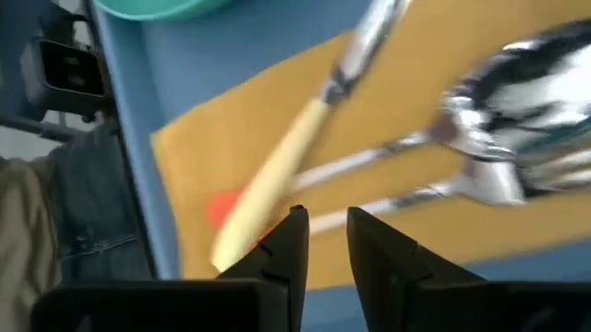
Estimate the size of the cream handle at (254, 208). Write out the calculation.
True span ≈ 10.8 cm
Endpoints: (217, 268), (323, 101)
Span in pixels = √((323 - 217)² + (268 - 101)²) = 198 px
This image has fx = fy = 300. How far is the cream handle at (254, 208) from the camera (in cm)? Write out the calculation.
Depth = focal length · true span / span in pixels = 300 · 10.8 / 198 = 16.4 cm
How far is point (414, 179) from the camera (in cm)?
12.6
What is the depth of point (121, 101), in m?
0.208
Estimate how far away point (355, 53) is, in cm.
13.9
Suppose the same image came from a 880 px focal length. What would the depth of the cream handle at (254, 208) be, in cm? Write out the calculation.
Depth = focal length · true span / span in pixels = 880 · 10.8 / 198 = 48.0 cm
